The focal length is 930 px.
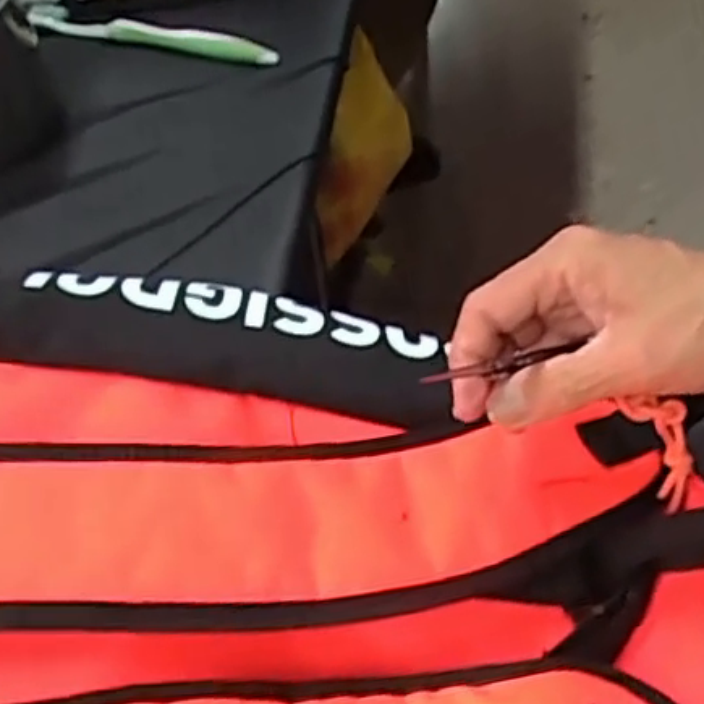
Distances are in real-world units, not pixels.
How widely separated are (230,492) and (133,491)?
0.039m

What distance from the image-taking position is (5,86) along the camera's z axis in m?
0.541

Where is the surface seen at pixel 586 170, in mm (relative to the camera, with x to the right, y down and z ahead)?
(400, -310, 1588)

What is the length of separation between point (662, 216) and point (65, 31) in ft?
4.303

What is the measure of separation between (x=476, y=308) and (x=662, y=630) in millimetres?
159

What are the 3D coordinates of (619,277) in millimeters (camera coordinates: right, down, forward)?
(98, -27, 343)

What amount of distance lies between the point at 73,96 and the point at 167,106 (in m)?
0.060

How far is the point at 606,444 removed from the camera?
430 millimetres

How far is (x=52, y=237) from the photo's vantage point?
1.695ft

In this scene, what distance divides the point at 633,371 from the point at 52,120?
395 millimetres

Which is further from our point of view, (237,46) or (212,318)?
(237,46)

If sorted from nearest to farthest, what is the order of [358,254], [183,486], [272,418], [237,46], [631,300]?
[631,300] < [183,486] < [272,418] < [237,46] < [358,254]

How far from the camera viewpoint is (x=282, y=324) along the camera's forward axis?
0.445m

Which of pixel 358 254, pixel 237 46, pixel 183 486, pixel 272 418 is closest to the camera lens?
pixel 183 486

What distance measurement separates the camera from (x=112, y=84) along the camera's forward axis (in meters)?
0.594

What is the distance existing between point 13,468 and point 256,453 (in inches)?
3.81

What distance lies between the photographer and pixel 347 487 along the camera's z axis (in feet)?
1.287

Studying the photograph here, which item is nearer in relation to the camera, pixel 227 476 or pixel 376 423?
pixel 227 476

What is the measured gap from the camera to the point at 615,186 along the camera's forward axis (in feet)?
5.306

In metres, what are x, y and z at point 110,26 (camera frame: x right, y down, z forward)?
(-0.163, -0.220, 0.621)

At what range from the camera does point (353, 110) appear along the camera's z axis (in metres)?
0.896

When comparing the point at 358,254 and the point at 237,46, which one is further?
the point at 358,254

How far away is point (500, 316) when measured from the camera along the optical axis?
1.193 ft
